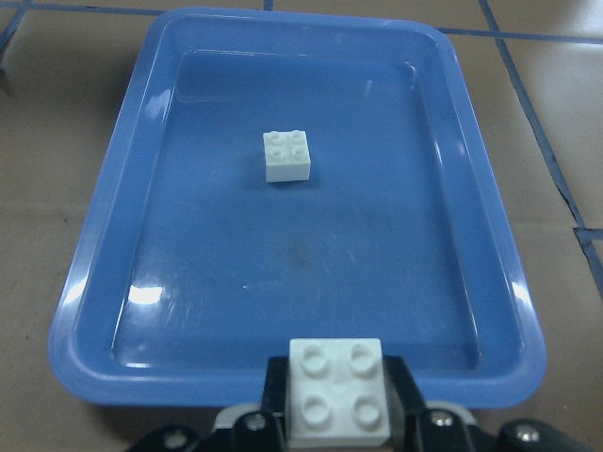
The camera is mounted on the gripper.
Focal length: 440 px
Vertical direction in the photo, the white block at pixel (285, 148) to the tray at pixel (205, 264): down.
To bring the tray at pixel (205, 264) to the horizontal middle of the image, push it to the right.
